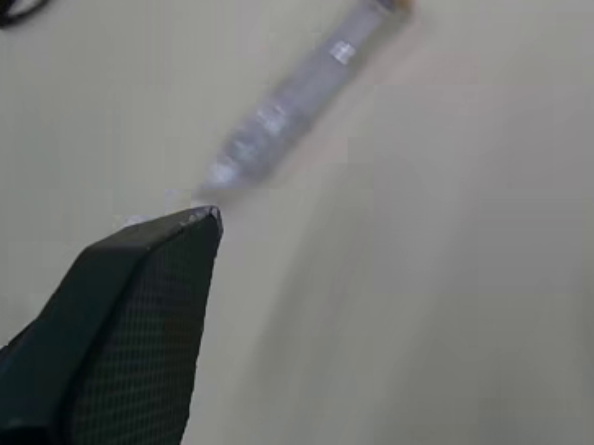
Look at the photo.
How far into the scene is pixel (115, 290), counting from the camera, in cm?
It's about 7.2 centimetres away.
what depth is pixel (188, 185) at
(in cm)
Estimated at 19.9 centimetres.
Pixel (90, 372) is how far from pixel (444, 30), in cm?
Just about 15.9 centimetres.
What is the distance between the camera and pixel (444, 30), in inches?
Pixel (444, 30) sits about 7.5 inches away.
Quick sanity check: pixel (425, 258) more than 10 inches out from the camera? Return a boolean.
False
